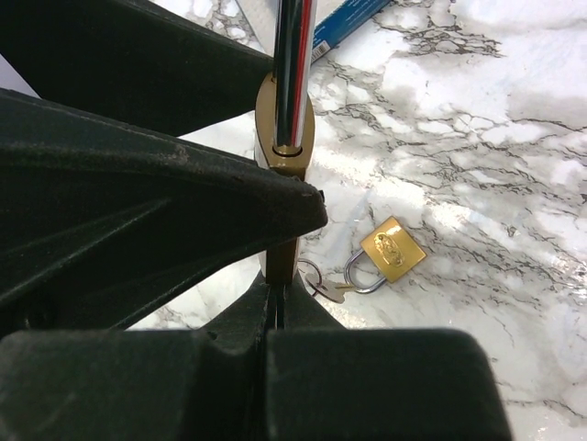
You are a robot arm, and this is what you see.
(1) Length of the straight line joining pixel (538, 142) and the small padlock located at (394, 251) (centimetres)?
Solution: Somewhere around 11.2 cm.
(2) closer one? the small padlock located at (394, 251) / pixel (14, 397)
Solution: That would be pixel (14, 397).
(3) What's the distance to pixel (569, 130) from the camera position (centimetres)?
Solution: 21.6 cm.
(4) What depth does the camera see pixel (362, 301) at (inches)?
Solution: Its depth is about 10.4 in.
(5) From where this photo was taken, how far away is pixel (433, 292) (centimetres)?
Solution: Approximately 24.2 cm.
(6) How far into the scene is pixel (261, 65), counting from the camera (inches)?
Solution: I'd say 4.6 in.
